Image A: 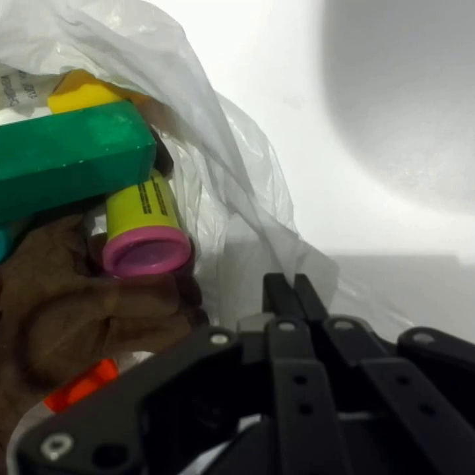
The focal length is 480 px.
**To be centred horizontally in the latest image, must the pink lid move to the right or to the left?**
right

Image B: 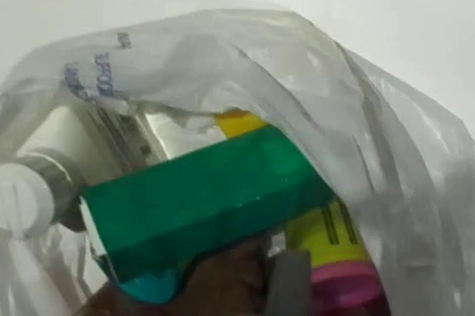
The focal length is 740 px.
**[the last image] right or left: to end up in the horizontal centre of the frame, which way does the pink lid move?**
left

